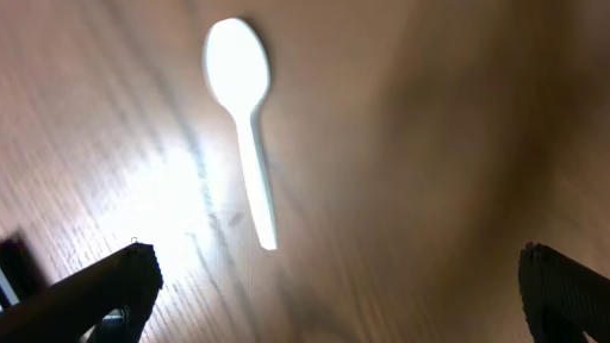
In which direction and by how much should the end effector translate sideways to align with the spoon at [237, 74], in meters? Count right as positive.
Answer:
-0.068
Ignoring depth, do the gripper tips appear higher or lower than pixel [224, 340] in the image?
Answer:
Higher.
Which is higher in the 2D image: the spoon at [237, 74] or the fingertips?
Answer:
The spoon at [237, 74].
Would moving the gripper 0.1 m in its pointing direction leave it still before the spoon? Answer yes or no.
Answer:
Yes.
